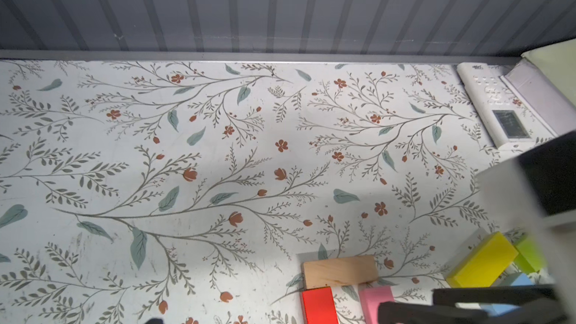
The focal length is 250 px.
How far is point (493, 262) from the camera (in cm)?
27.1
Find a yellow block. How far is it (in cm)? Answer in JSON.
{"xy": [491, 257], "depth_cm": 27.4}
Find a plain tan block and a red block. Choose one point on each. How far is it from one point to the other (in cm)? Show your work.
Plain tan block: at (333, 272), depth ≈ 24.7 cm
Red block: at (318, 302), depth ≈ 23.3 cm
Offset across the image ≈ 2.7 cm
Depth offset = 24.7 - 23.3 = 1.4 cm
Straight-line distance = √(offset across the image² + depth offset²) = √(2.7² + 1.4²) = 3.0 cm
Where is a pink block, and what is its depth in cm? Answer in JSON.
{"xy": [368, 294], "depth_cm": 24.2}
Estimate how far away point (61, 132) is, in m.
0.293
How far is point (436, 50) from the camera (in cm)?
46.6
